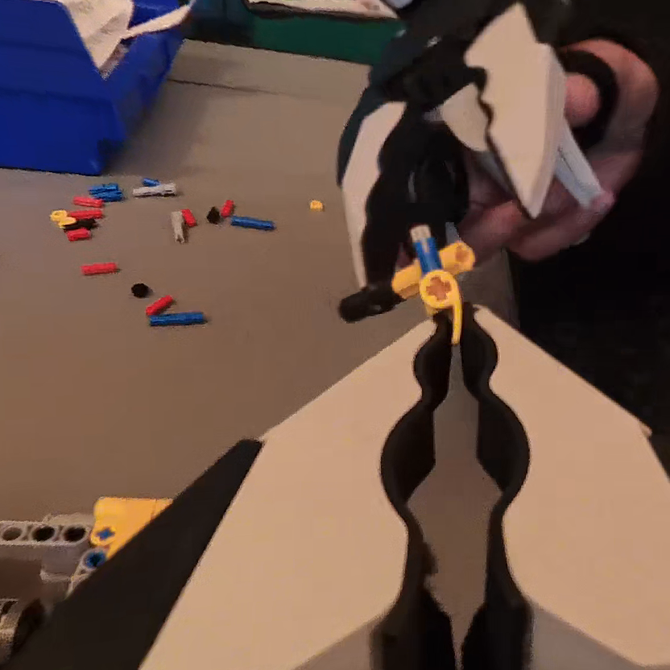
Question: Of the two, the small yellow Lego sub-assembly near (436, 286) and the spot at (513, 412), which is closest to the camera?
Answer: the spot at (513, 412)

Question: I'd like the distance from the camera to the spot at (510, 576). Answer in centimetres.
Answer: Estimated at 7.0 cm.

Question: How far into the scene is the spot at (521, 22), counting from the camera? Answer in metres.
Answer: Somewhere near 0.220 m.

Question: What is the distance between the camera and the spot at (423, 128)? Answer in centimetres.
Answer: Estimated at 25.3 cm.

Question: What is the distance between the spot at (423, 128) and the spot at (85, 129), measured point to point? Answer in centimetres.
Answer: It comes to 25.3 cm.

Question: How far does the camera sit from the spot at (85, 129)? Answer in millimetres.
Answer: It's roughly 431 mm from the lens.

